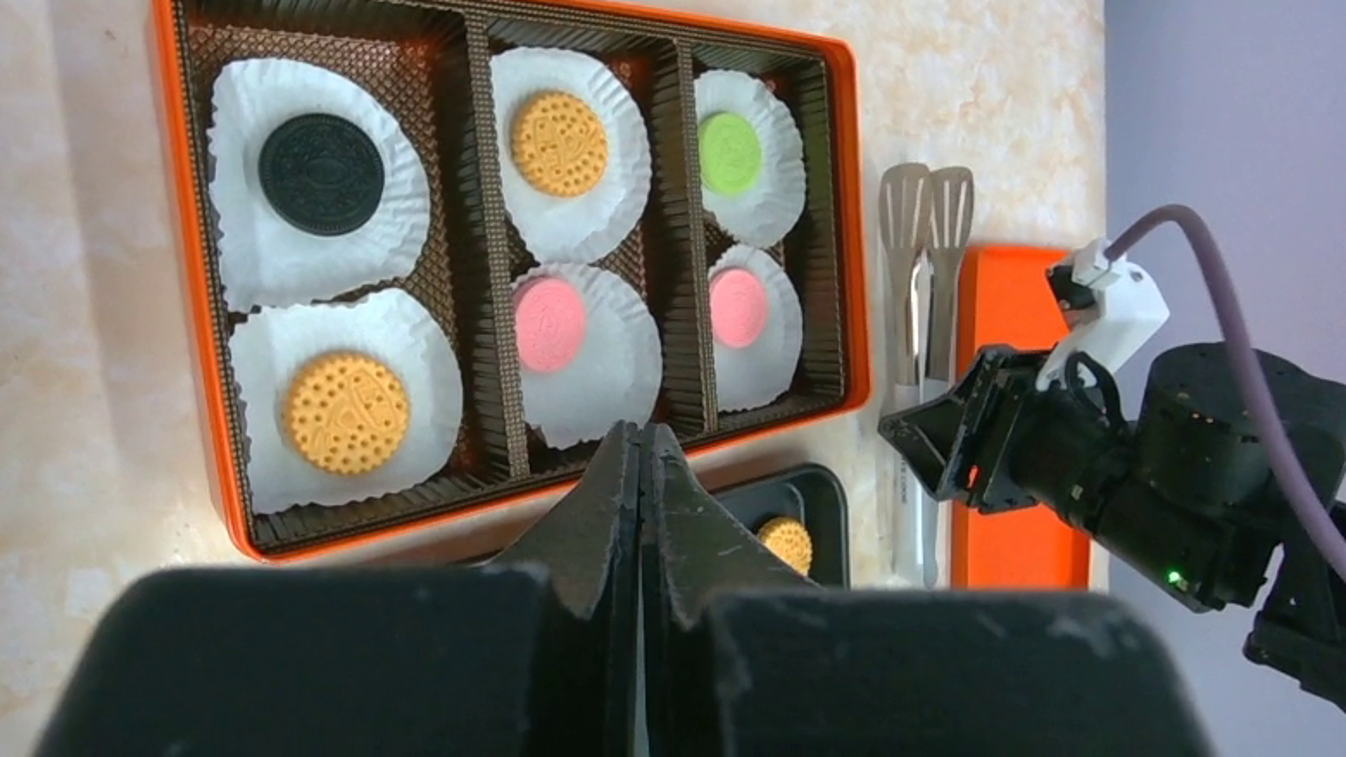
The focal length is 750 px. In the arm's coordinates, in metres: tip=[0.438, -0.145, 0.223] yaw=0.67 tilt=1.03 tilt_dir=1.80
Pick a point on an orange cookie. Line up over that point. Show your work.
Orange cookie: at (345, 407)
Going straight down, the gripper lands at: (373, 398)
Error right in the picture: about -0.010 m
Error up in the picture: about -0.003 m
Picture right, in the arm's axes = (cos(yaw), sin(yaw)) = (cos(0.67), sin(0.67)) = (0.784, 0.621)
Picture up, in the arm's axes = (-sin(yaw), cos(yaw)) = (-0.621, 0.784)
Move = error right * picture right + error up * picture up = -0.010 * (0.784, 0.621) + (-0.003) * (-0.621, 0.784) = (-0.006, -0.009) m
Target = tip + move = (0.438, -0.145) + (-0.006, -0.009) = (0.432, -0.154) m
Distance to move = sqrt((-0.006)^2 + (-0.009)^2) = 0.011 m
Lined up already (within 0.02 m)? 0.011 < 0.02, so yes
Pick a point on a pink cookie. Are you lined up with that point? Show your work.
Pink cookie: at (549, 304)
Going straight down, the gripper lands at: (373, 398)
Error right in the picture: about 0.079 m
Error up in the picture: about 0.042 m
Picture right, in the arm's axes = (cos(yaw), sin(yaw)) = (cos(0.67), sin(0.67)) = (0.784, 0.621)
Picture up, in the arm's axes = (-sin(yaw), cos(yaw)) = (-0.621, 0.784)
Move = error right * picture right + error up * picture up = 0.079 * (0.784, 0.621) + 0.042 * (-0.621, 0.784) = (0.036, 0.082) m
Target = tip + move = (0.438, -0.145) + (0.036, 0.082) = (0.474, -0.063) m
Distance to move = sqrt(0.036^2 + 0.082^2) = 0.090 m
Lined up (within 0.02 m)? 0.090 >= 0.02, so no
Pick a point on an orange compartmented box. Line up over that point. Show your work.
Orange compartmented box: at (406, 31)
Going straight down, the gripper lands at: (373, 398)
Error right in the picture: about 0.008 m
Error up in the picture: about 0.149 m
Picture right, in the arm's axes = (cos(yaw), sin(yaw)) = (cos(0.67), sin(0.67)) = (0.784, 0.621)
Picture up, in the arm's axes = (-sin(yaw), cos(yaw)) = (-0.621, 0.784)
Move = error right * picture right + error up * picture up = 0.008 * (0.784, 0.621) + 0.149 * (-0.621, 0.784) = (-0.086, 0.122) m
Target = tip + move = (0.438, -0.145) + (-0.086, 0.122) = (0.352, -0.023) m
Distance to move = sqrt((-0.086)^2 + 0.122^2) = 0.149 m
Lined up already (within 0.02 m)? 0.149 >= 0.02, so no
